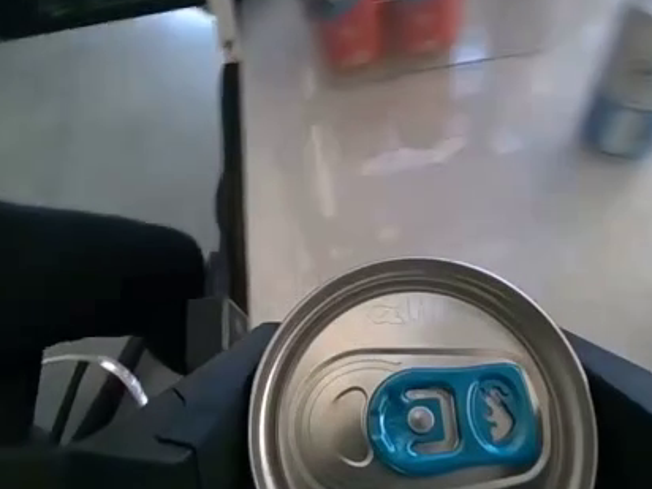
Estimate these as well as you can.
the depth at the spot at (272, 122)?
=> 48.7 centimetres.
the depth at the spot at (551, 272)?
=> 36.1 centimetres.
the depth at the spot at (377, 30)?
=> 47.1 centimetres.
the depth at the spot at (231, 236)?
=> 42.2 centimetres.
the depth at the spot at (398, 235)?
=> 39.9 centimetres.
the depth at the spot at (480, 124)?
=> 44.7 centimetres.
